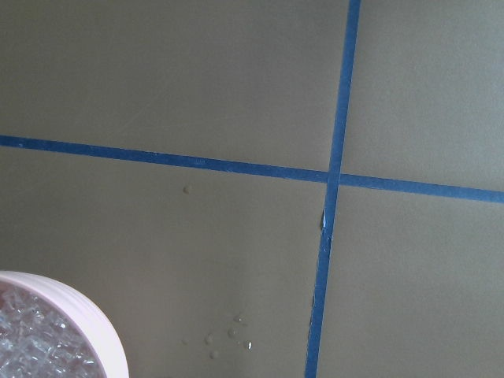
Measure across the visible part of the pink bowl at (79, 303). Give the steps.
Actual size ≈ 10.1 cm
Edges: (27, 273), (127, 364)
Apparent size = sqrt((127 - 27)^2 + (364 - 273)^2) = 135 px
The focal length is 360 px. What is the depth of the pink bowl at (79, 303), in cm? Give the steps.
Depth = focal length * actual size / apparent size = 360 * 10.1 / 135 = 26.9 cm
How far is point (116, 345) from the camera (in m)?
0.271
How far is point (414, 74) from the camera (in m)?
0.324
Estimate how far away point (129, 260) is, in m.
0.332
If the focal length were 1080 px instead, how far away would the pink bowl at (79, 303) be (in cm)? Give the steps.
Depth = focal length * actual size / apparent size = 1080 * 10.1 / 135 = 80.8 cm
